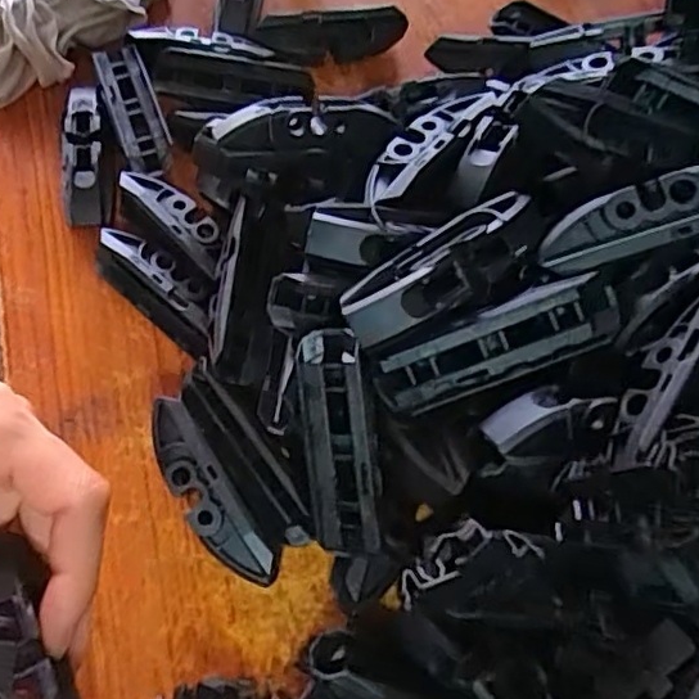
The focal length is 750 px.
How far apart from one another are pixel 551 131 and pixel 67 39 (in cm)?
21.7

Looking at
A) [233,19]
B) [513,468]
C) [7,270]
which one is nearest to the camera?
[513,468]

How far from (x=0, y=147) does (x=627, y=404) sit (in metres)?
0.267

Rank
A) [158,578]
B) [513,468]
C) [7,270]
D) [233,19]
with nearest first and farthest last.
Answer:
1. [513,468]
2. [158,578]
3. [7,270]
4. [233,19]

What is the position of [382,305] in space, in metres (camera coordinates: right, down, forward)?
(0.008, -0.014, 0.222)

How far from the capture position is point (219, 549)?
0.256 metres

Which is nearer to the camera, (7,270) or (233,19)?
(7,270)

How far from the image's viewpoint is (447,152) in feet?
0.865

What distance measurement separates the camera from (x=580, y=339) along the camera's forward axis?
0.239 m

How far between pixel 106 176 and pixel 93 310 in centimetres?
5.7

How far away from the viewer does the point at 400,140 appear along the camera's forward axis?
10.60 inches

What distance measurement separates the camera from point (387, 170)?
261 mm

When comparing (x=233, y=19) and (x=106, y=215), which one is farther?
(x=233, y=19)

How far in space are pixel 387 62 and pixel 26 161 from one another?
0.179 meters

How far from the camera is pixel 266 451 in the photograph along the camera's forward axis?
25.8 cm

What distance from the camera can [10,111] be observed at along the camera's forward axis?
32.2 centimetres

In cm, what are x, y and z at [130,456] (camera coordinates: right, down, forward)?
(-8.3, 3.9, 27.4)

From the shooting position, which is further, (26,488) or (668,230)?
(668,230)

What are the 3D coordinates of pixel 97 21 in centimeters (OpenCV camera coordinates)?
(-11.9, -15.5, 32.3)

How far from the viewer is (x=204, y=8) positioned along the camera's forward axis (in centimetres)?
36.1

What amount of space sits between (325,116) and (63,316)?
0.131 metres

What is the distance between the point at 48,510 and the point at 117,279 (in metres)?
0.116

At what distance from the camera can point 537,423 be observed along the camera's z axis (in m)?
0.221
